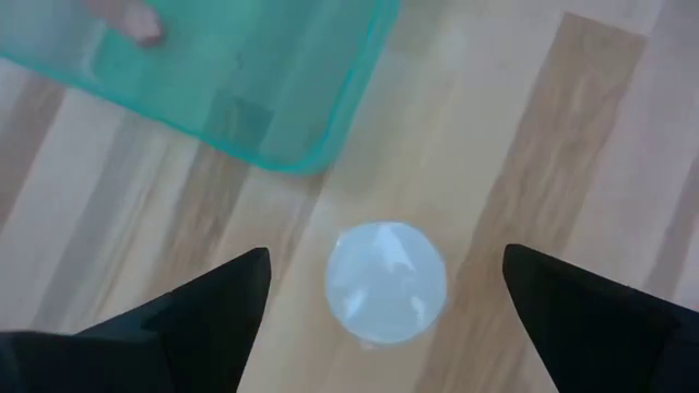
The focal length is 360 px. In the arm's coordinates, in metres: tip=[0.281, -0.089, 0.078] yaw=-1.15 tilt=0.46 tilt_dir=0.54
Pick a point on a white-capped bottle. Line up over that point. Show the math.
White-capped bottle: at (384, 283)
Going straight down, the gripper lands at: (383, 257)
Offset right in the picture ≈ 0.000 m
Offset up in the picture ≈ -0.010 m
Picture right, in the arm's axes = (cos(yaw), sin(yaw)) = (cos(-1.15), sin(-1.15)) = (0.408, -0.913)
Picture up, in the arm's axes = (-sin(yaw), cos(yaw)) = (0.913, 0.408)
Move = offset right × picture right + offset up × picture up = 0.000 × (0.408, -0.913) + (-0.010) × (0.913, 0.408) = (-0.009, -0.004) m
New position = tip + move = (0.281, -0.089) + (-0.009, -0.004) = (0.272, -0.093) m
Distance to move = √((-0.009)² + (-0.004)²) = 0.010 m
Lined up before the move (within 0.02 m)? 0.010 < 0.02, so yes
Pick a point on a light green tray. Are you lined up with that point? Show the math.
Light green tray: at (209, 76)
Going straight down, the gripper lands at: (383, 257)
Offset right in the picture ≈ -0.104 m
Offset up in the picture ≈ 0.106 m
Picture right, in the arm's axes = (cos(yaw), sin(yaw)) = (cos(-1.15), sin(-1.15)) = (0.408, -0.913)
Picture up, in the arm's axes = (-sin(yaw), cos(yaw)) = (0.913, 0.408)
Move = offset right × picture right + offset up × picture up = -0.104 × (0.408, -0.913) + 0.106 × (0.913, 0.408) = (0.054, 0.138) m
New position = tip + move = (0.281, -0.089) + (0.054, 0.138) = (0.335, 0.049) m
Distance to move = √(0.054² + 0.138²) = 0.148 m
Lined up (within 0.02 m)? 0.148 ≥ 0.02, so no
